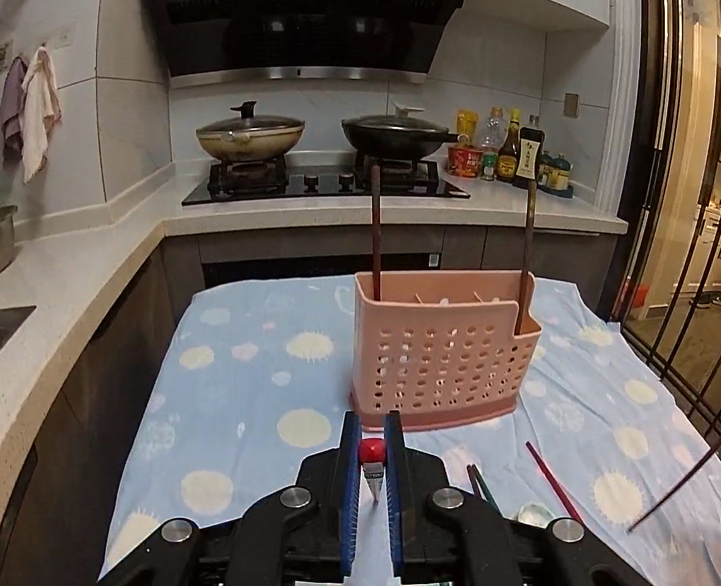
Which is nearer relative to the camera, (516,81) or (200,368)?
(200,368)

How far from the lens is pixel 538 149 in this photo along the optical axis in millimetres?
1173

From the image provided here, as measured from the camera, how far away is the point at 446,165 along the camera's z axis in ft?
4.638

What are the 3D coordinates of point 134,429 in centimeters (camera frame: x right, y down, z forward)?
(-41.1, 23.7, 58.2)

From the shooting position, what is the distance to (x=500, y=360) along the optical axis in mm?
356

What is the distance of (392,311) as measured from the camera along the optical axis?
0.309m

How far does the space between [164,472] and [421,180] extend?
1.005m

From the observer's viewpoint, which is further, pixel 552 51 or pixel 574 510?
pixel 552 51

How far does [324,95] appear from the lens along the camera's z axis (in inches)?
49.57

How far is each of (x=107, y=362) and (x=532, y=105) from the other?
5.502 feet

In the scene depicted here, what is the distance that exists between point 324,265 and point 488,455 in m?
0.668

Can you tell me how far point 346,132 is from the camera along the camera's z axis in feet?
3.589

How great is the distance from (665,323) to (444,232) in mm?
799

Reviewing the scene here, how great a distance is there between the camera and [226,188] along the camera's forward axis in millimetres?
994

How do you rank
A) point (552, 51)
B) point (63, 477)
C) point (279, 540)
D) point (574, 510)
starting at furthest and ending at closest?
point (552, 51) > point (63, 477) > point (574, 510) > point (279, 540)

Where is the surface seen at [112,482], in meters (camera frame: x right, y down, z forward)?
(-0.392, 0.285, 0.463)

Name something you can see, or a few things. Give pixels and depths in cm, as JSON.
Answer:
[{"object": "pink perforated plastic utensil caddy", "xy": [444, 353], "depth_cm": 33.5}, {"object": "table", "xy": [244, 390], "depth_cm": 41.2}, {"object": "bright red lacquered chopstick", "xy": [372, 450], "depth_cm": 11.8}]

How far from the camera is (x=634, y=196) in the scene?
1.018m
